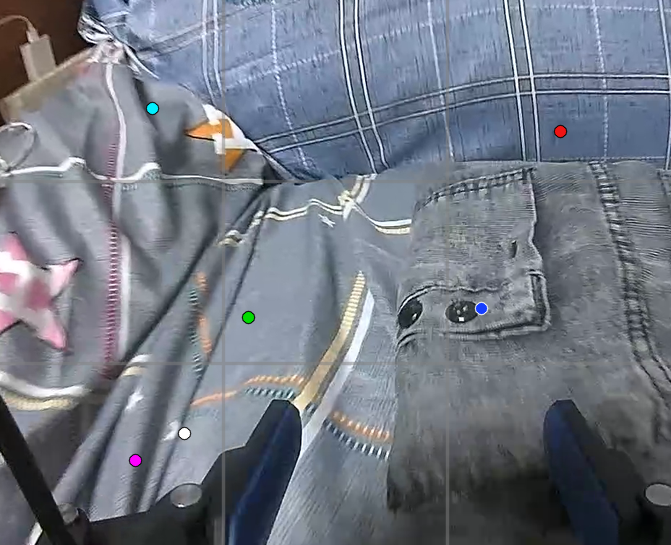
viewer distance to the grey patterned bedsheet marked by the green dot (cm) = 32.2
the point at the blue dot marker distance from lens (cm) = 19.3
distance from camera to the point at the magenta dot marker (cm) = 23.1
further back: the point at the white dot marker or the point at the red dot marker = point at the red dot marker
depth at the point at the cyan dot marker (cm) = 44.9
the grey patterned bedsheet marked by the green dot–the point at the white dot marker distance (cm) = 10.0
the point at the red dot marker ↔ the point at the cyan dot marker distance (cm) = 44.2
